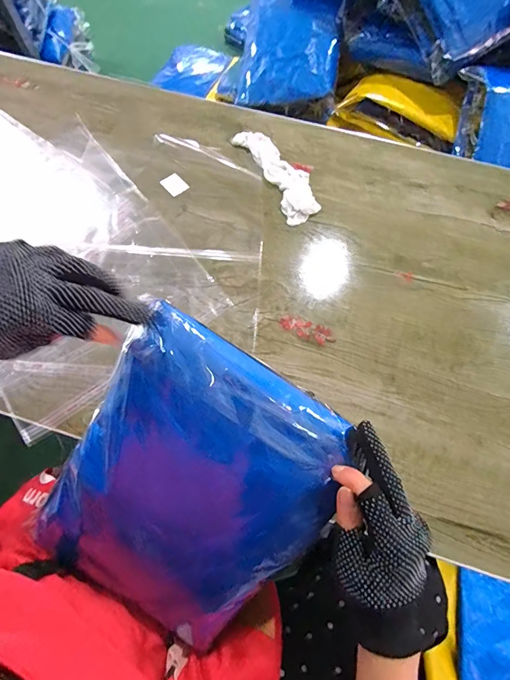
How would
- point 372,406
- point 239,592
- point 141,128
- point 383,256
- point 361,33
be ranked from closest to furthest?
point 239,592, point 372,406, point 383,256, point 141,128, point 361,33

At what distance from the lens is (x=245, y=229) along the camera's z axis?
1.795ft

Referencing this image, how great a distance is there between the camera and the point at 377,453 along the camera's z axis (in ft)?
0.952

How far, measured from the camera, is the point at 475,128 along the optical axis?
0.759 m

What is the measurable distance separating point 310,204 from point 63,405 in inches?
17.52

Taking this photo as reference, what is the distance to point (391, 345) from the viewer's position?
1.606 feet

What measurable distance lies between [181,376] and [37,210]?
0.510 metres

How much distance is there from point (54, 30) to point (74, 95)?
912 mm

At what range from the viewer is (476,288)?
0.525 meters

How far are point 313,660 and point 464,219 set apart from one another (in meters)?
0.599

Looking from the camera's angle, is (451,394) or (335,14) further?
(335,14)

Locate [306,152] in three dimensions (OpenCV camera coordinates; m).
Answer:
(0.086, -0.312, 0.618)

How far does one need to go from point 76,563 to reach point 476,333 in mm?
566

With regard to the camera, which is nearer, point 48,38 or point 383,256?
point 383,256

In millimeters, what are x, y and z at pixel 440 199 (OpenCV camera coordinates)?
(293, -221, 586)

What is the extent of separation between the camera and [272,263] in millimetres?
530

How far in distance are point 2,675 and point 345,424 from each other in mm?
274

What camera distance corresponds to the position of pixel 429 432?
44.7 centimetres

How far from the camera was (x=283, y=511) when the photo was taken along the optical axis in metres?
0.330

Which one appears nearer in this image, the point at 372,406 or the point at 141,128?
the point at 372,406

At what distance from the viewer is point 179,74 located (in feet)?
4.108

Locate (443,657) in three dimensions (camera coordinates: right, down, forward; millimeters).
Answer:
(271, 457, 535)

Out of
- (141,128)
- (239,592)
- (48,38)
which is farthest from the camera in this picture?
(48,38)
